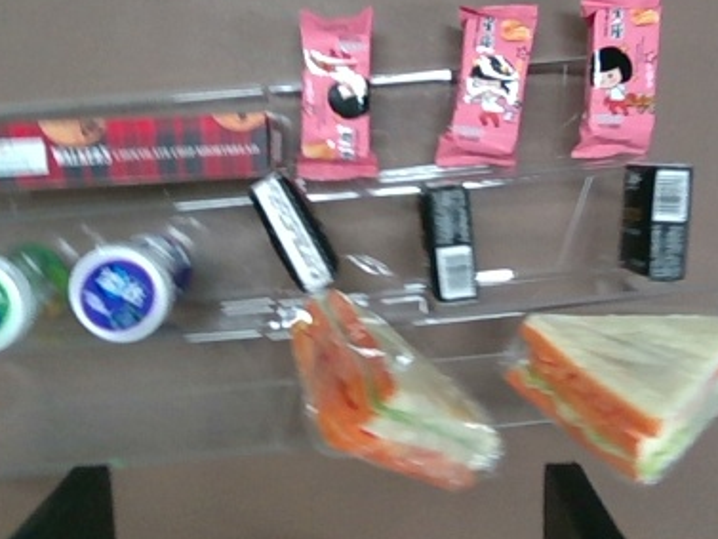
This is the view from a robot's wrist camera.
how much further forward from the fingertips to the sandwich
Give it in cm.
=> 21.4 centimetres
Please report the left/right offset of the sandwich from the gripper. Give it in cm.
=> 13.9 centimetres to the right
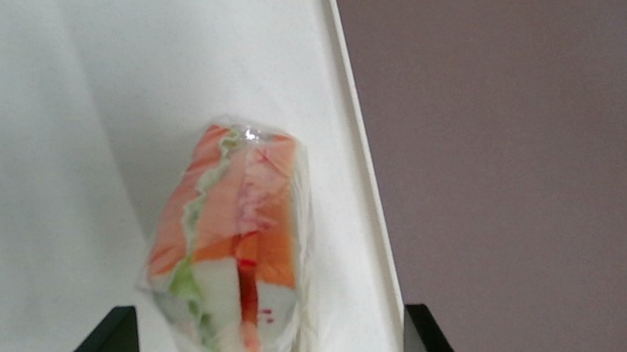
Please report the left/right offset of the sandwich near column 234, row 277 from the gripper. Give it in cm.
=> 0.9 centimetres to the left
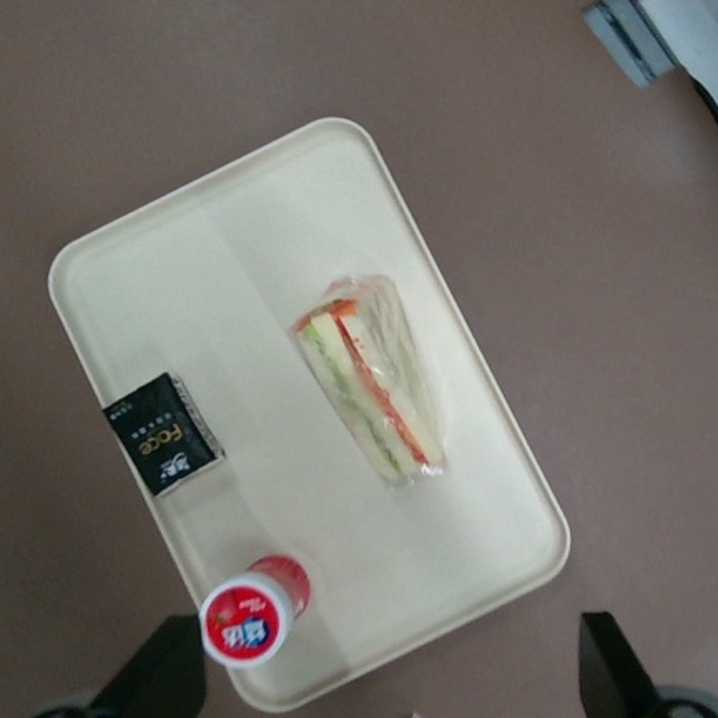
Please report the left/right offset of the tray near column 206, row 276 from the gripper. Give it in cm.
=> 16.5 centimetres to the left
